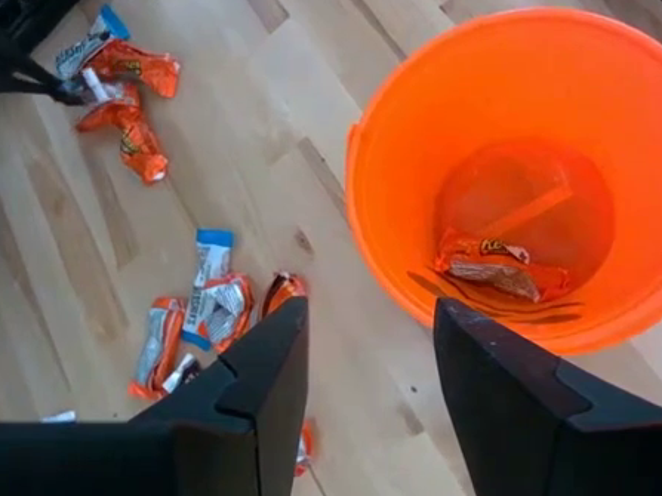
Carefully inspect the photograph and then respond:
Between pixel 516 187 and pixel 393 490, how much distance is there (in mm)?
211

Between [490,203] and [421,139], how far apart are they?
75mm

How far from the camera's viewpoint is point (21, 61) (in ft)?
1.18

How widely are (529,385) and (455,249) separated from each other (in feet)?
0.78

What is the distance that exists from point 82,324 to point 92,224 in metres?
0.09

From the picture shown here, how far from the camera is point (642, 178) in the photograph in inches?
8.90

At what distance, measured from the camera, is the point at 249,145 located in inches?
15.35

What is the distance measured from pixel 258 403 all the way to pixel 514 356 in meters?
0.04

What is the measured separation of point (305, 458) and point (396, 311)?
118mm

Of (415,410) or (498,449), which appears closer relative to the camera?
(498,449)

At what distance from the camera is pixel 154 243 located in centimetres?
41.5

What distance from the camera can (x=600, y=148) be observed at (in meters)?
0.26

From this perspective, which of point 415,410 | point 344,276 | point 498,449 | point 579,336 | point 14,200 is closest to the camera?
point 498,449

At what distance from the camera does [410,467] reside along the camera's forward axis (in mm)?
310

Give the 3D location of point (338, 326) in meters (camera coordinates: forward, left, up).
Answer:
(0.341, -0.005, -0.055)

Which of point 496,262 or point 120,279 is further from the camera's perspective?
point 120,279

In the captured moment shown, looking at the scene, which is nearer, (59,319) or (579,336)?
(579,336)

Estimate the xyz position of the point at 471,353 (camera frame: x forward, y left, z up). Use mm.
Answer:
(81, -24, -18)

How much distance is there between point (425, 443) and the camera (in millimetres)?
308

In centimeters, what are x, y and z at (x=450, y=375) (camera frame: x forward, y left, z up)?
(9.3, -2.3, -2.4)

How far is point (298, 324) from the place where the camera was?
0.09 m

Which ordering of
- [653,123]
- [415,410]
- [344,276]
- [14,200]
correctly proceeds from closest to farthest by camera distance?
[653,123] < [415,410] < [344,276] < [14,200]

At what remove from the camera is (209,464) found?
46 mm
